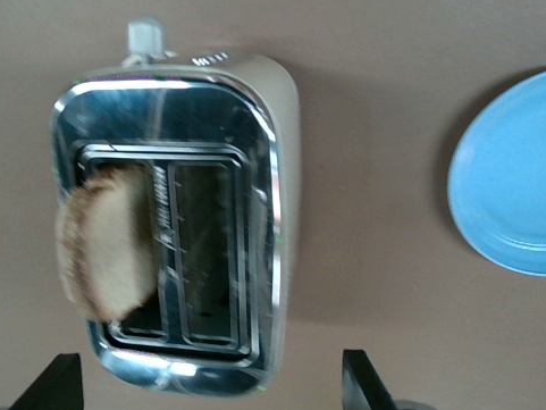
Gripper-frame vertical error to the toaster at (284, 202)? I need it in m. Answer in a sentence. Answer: The up/down offset of the toaster at (284, 202) from the tool axis, in the gripper's own frame, is 0.047 meters up.
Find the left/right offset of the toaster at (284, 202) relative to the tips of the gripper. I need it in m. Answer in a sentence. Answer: I need to move sideways to line up with the toaster at (284, 202), and the move is 0.036 meters to the right.
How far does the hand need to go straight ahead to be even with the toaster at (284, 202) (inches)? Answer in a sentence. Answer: Projected onto the approach axis, the distance from the fingertips to the toaster at (284, 202) comes to 4.7 inches.
